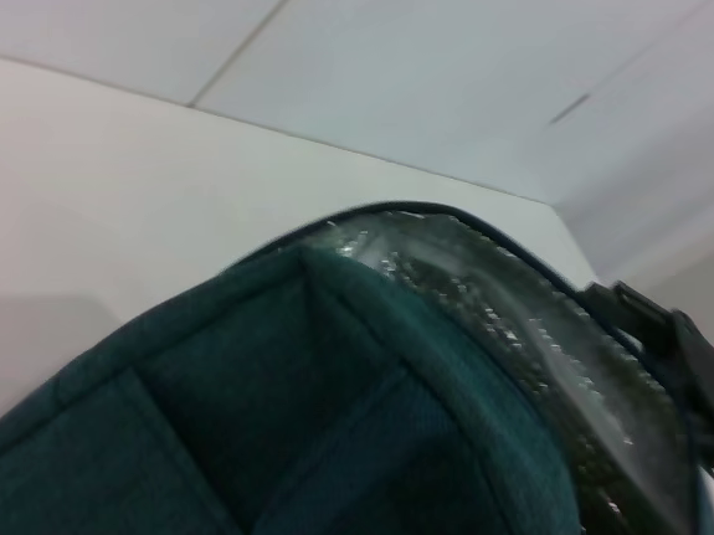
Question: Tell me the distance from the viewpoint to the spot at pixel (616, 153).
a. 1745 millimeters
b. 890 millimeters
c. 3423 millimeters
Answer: b

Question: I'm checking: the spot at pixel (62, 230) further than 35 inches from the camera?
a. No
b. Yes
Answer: a

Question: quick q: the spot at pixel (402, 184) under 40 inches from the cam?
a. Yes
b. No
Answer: a

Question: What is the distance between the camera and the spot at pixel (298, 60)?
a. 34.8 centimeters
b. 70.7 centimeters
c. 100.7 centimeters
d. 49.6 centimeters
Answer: d

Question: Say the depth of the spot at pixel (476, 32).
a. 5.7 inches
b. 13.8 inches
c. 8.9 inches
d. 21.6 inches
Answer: d

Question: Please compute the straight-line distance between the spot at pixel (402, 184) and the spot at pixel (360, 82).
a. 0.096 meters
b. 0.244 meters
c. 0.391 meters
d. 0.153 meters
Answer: d

